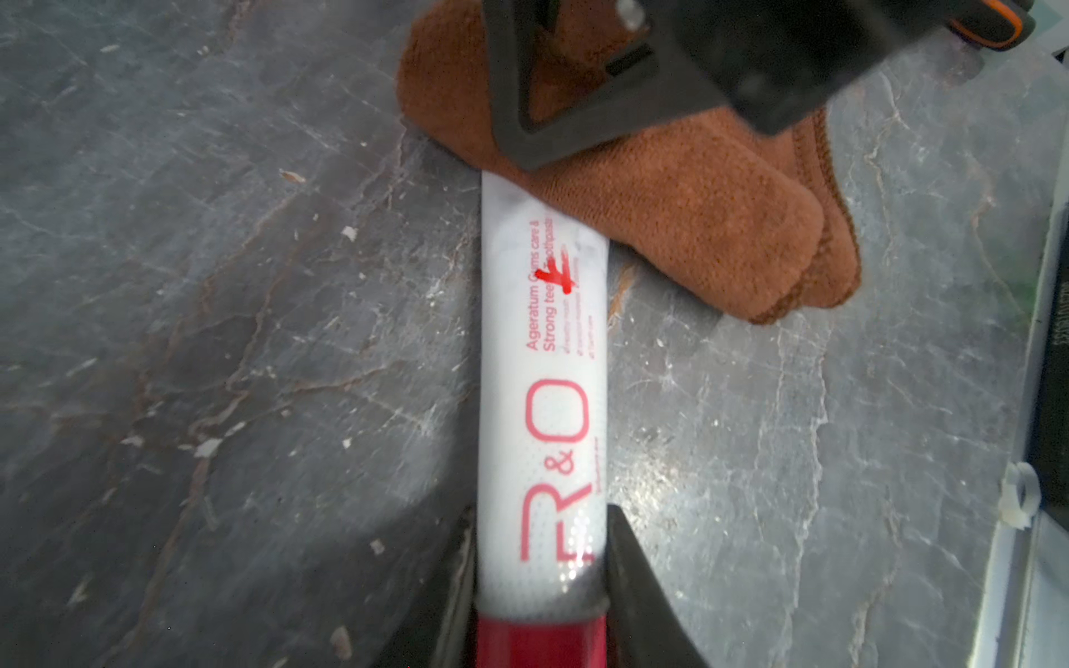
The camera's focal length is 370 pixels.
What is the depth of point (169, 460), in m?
0.088
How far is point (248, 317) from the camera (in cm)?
10.1
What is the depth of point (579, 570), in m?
0.076
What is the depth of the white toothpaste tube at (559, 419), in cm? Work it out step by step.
Physical size: about 3.2 cm
Edges: (480, 419), (606, 419)
Apparent size = 606 - 480 = 126 px
Depth = focal length * physical size / apparent size = 370 * 3.2 / 126 = 9.4 cm
